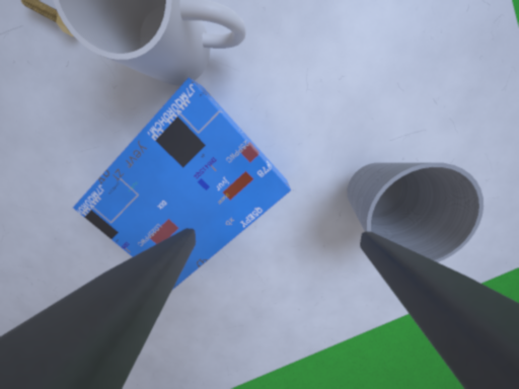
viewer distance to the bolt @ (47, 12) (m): 0.191
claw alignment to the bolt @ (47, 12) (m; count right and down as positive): [-0.190, -0.147]
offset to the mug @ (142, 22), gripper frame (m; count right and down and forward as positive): [-0.113, -0.142, +0.127]
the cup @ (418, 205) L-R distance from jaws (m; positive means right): +0.142
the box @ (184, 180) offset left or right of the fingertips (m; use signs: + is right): -0.076
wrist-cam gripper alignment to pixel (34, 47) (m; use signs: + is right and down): [-0.219, -0.126]
